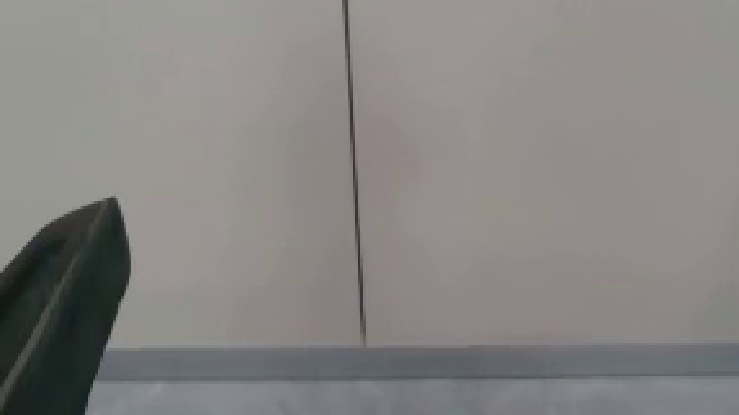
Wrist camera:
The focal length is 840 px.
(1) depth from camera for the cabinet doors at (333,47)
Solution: The range from the camera to the cabinet doors at (333,47) is 653 mm.
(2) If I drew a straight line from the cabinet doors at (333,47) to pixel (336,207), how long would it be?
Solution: The vector from the cabinet doors at (333,47) to pixel (336,207) has a length of 161 mm.
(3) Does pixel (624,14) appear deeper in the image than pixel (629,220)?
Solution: No
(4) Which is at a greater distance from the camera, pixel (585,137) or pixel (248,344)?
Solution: From the camera's viewpoint, the farther of pixel (585,137) and pixel (248,344) is pixel (248,344).
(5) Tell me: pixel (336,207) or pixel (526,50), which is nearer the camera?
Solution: Of the two, pixel (336,207) and pixel (526,50), the one nearest the camera is pixel (526,50).
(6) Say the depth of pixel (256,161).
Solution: Pixel (256,161) is at a depth of 721 mm.
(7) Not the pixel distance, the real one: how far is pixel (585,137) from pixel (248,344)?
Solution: From pixel (585,137) to pixel (248,344) it is 401 mm.
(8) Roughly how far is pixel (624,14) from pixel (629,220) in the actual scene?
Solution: Measured point to point, pixel (624,14) and pixel (629,220) are 211 mm apart.
